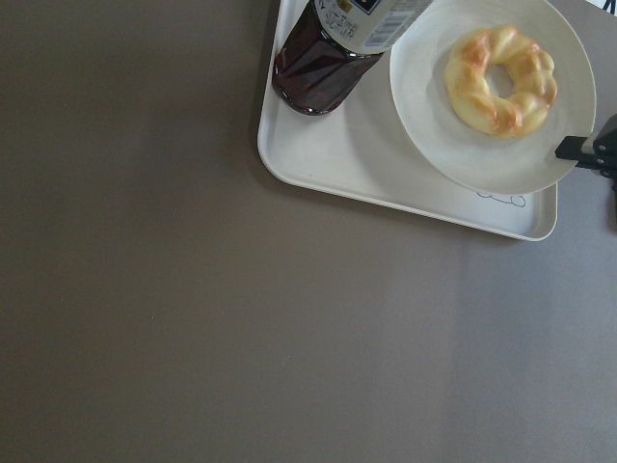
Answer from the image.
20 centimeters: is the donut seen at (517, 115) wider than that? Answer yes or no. No
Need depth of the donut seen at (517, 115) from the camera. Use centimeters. Approx. 38.5 centimeters
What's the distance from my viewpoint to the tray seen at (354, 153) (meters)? Approx. 0.390 meters
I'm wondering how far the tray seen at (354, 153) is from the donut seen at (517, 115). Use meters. Approx. 0.143 meters
